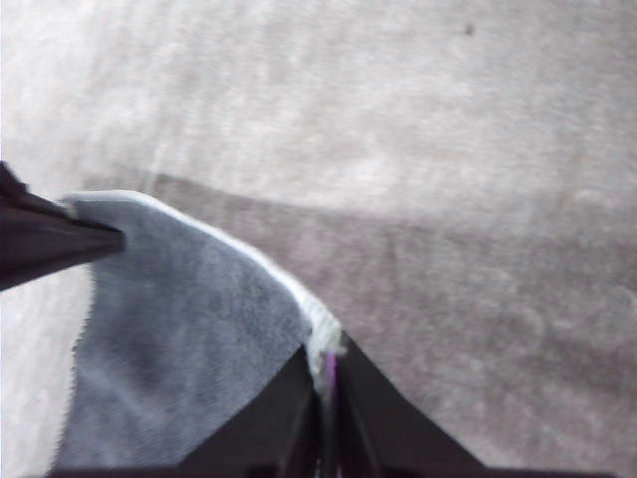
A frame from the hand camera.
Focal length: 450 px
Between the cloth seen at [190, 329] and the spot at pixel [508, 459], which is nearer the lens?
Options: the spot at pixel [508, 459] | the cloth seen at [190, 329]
the spot at pixel [508, 459]
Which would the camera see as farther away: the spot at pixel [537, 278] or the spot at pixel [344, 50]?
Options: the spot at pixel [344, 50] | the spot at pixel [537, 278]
the spot at pixel [344, 50]
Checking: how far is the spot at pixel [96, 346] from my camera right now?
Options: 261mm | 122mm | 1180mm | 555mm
261mm
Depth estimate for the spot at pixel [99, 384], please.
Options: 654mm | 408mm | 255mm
255mm
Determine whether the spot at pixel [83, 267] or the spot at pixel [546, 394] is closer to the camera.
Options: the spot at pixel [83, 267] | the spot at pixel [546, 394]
the spot at pixel [546, 394]
